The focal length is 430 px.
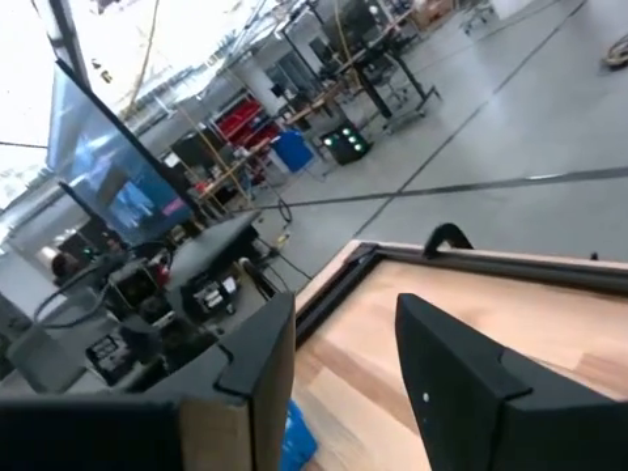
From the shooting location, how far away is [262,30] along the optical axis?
5.149 meters

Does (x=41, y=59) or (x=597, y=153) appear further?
(x=41, y=59)

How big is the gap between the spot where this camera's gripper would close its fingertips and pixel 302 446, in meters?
0.465

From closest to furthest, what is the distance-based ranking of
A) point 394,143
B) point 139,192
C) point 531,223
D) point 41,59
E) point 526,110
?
point 139,192 → point 531,223 → point 526,110 → point 41,59 → point 394,143

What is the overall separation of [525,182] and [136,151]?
2186mm

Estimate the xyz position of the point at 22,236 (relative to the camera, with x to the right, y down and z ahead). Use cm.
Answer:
(-300.6, 0.7, 429.3)

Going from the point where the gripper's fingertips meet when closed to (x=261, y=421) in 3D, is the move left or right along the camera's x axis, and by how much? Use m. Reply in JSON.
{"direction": "left", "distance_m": 0.017}

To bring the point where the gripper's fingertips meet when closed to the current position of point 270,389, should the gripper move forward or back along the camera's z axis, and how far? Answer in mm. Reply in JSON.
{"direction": "back", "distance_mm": 38}

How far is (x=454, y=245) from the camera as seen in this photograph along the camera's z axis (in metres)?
0.687

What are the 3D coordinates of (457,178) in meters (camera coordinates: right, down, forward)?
(1.018, -0.404, 3.032)

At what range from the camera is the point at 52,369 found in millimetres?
1754

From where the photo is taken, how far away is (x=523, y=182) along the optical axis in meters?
2.455

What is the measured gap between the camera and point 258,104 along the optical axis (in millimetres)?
5200

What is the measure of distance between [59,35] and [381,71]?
3.594m

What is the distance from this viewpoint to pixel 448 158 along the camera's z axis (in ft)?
11.294

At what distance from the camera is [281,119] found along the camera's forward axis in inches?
208.18

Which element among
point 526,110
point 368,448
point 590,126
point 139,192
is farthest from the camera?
point 526,110

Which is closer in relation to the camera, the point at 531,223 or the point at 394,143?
the point at 531,223

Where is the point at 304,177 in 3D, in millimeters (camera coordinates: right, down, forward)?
(-130, -755, 5525)

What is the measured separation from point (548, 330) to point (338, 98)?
5.221 meters

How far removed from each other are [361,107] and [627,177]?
3882 mm

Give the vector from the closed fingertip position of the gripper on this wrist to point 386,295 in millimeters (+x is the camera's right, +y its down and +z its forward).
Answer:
(111, 79, 593)

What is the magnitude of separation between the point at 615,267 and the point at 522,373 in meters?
0.452

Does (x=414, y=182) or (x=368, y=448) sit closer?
(x=368, y=448)

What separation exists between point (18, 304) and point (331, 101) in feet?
13.402

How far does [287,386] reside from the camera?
89mm

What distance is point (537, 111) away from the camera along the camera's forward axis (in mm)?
3108
